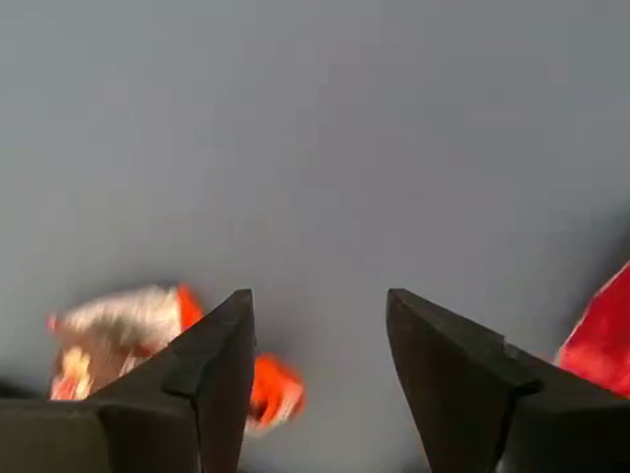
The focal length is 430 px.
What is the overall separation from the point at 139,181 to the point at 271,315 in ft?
0.268

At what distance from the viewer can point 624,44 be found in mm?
150

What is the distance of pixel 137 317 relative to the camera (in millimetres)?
177

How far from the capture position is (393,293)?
0.104 m

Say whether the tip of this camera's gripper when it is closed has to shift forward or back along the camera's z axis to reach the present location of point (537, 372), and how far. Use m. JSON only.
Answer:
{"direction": "back", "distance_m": 0.044}

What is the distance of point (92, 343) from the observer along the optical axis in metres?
0.167

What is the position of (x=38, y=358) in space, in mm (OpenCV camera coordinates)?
(-144, 63, 208)

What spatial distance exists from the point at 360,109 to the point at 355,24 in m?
0.029

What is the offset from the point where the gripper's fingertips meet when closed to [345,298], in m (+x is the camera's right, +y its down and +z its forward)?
(0.012, 0.007, 0.075)

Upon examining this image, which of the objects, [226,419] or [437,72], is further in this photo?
[437,72]

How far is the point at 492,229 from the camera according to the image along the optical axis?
0.172 meters

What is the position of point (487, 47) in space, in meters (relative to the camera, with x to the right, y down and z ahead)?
(0.059, -0.065, 0.153)

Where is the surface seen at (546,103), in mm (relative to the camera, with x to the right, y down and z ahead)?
(81, -47, 157)

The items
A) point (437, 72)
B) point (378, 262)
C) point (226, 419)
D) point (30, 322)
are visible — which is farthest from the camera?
point (30, 322)

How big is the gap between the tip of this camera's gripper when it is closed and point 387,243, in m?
0.074

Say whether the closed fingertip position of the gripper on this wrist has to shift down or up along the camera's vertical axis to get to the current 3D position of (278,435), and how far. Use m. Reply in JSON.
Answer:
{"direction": "down", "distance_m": 0.079}

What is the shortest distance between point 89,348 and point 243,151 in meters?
0.101

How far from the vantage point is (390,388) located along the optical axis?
0.196 m

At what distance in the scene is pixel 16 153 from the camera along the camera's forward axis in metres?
0.176

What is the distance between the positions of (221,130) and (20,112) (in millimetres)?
89

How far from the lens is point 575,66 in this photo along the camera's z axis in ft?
0.501

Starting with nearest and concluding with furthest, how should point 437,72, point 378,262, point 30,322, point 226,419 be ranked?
point 226,419 < point 437,72 < point 378,262 < point 30,322

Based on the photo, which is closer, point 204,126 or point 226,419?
point 226,419

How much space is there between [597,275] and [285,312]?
0.411 ft

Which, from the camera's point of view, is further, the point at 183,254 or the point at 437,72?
the point at 183,254

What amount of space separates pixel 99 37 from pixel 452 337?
16.7cm

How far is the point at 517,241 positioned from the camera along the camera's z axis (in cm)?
17.2
